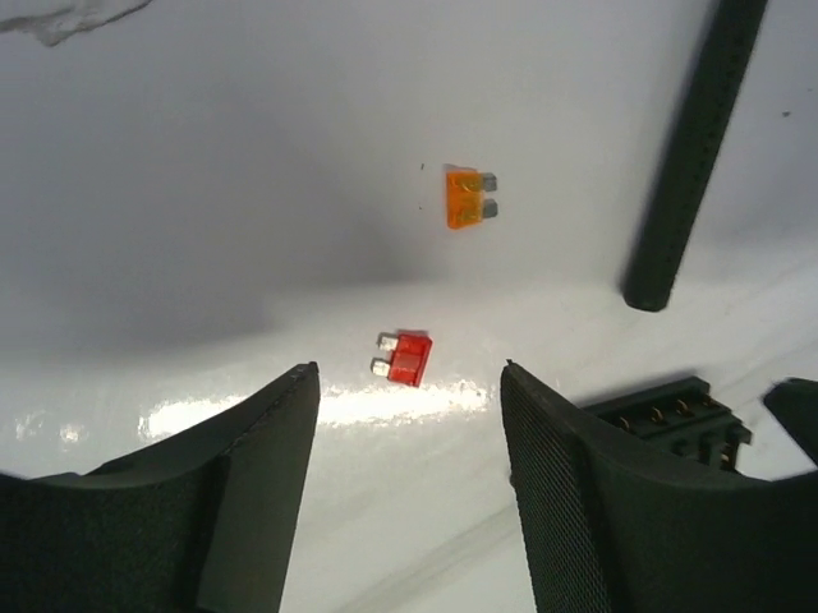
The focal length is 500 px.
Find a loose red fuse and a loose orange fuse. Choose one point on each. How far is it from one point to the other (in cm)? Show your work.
Loose red fuse: pixel (407, 358), depth ≈ 18.3 cm
Loose orange fuse: pixel (468, 197), depth ≈ 17.3 cm
Gap across the image ≈ 6.1 cm
Depth gap = 18.3 - 17.3 = 1.0 cm
Total distance = sqrt(gap across the image^2 + depth gap^2) = sqrt(6.1^2 + 1.0^2) = 6.2 cm
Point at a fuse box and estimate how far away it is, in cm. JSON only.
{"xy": [671, 415], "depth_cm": 22.3}
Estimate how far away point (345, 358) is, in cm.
17.7
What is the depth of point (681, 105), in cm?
19.3
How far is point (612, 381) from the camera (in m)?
0.224
